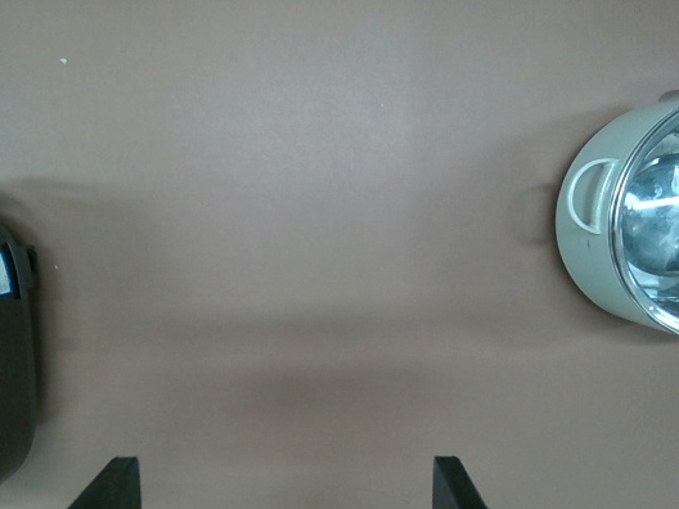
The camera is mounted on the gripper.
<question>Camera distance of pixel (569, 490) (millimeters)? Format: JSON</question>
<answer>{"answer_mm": 632}</answer>
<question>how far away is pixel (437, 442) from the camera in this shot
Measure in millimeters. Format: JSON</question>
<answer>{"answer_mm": 625}</answer>
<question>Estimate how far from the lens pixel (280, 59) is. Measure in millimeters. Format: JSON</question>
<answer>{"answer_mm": 583}</answer>
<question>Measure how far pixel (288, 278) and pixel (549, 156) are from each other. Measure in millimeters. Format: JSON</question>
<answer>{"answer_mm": 339}</answer>
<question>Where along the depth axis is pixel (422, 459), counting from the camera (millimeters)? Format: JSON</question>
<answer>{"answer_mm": 626}</answer>
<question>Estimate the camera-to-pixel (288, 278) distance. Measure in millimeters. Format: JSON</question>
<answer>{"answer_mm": 605}</answer>
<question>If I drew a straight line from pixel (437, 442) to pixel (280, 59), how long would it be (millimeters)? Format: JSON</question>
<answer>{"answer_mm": 504}</answer>
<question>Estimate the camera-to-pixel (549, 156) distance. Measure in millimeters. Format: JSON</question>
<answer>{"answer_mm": 595}</answer>
